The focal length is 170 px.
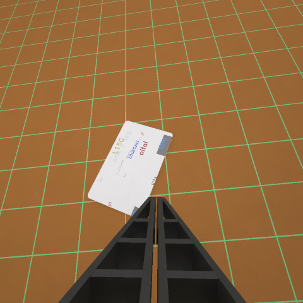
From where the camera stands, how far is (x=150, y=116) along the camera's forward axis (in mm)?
187

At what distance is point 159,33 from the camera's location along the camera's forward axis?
239 mm

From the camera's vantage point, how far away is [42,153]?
186 mm

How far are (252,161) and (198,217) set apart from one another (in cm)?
7.1

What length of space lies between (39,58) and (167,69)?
7.15 inches

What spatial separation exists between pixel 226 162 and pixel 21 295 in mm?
196

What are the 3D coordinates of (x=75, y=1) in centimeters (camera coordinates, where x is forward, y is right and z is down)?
(29.8, -12.7, -25.2)

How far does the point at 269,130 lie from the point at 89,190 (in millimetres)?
179

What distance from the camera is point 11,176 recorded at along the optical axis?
0.591 feet

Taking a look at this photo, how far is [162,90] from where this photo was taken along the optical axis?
0.198 metres

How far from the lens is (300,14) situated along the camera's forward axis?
21.8 centimetres

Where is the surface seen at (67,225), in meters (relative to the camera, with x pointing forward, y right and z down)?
(0.154, -0.072, 0.064)

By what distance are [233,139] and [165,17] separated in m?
0.211

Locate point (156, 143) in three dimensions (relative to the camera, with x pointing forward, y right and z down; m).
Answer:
(0.172, 0.005, -0.008)

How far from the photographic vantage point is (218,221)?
0.138m

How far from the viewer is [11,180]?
0.178m

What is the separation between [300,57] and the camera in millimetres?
191
